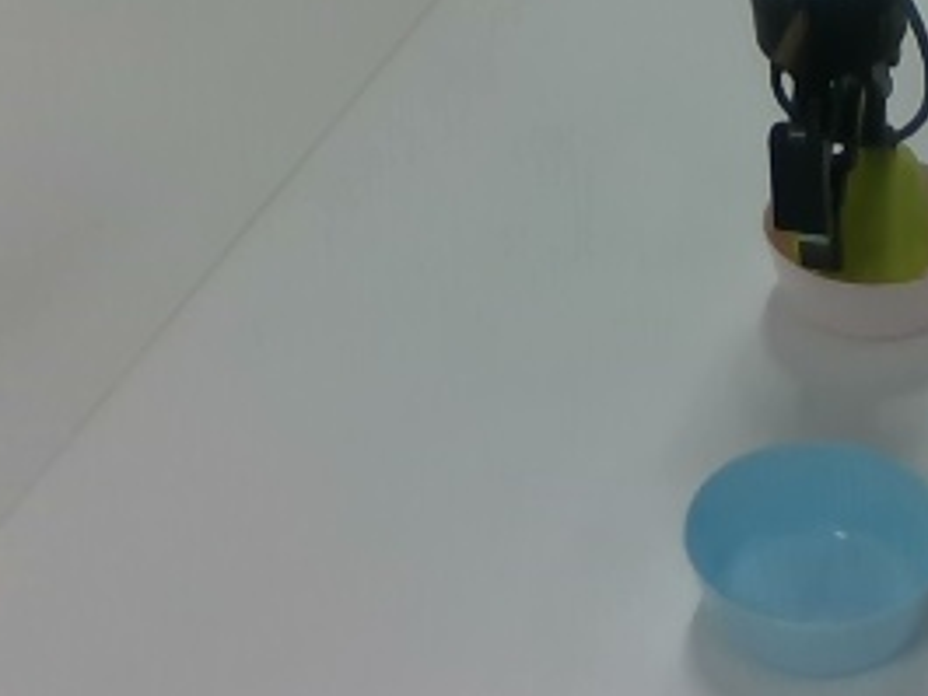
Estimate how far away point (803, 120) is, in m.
1.010
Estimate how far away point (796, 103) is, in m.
1.019
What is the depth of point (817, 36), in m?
0.990
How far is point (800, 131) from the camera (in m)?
1.002
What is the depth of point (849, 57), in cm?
99.7
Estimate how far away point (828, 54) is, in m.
0.995
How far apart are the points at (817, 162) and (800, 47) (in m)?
0.055
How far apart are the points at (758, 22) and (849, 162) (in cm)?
8.3
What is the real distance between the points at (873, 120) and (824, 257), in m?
0.100
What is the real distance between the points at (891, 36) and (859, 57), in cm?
1.9
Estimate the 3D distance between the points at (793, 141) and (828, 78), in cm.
3.5
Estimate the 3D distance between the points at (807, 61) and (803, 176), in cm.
5.5
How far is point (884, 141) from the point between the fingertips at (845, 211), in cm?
4.7
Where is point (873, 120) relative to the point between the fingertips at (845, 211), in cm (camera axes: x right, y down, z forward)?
1.6, -4.8, 1.1
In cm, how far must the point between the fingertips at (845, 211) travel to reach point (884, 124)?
5.1
